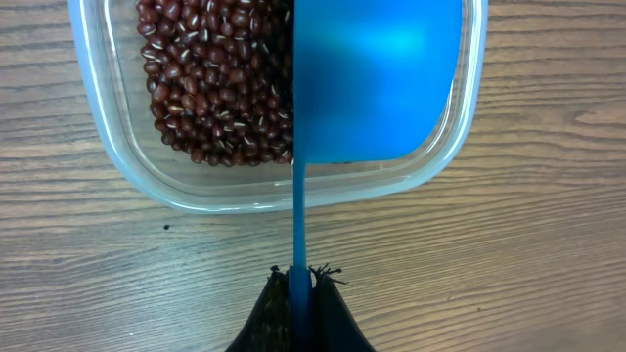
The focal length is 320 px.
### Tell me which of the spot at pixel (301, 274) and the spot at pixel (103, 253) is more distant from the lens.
The spot at pixel (103, 253).

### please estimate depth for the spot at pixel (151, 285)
About 21.7 cm.

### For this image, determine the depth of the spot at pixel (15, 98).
About 16.4 cm.

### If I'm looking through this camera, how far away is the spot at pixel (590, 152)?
About 28.2 cm.

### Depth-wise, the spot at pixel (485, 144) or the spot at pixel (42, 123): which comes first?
The spot at pixel (42, 123).

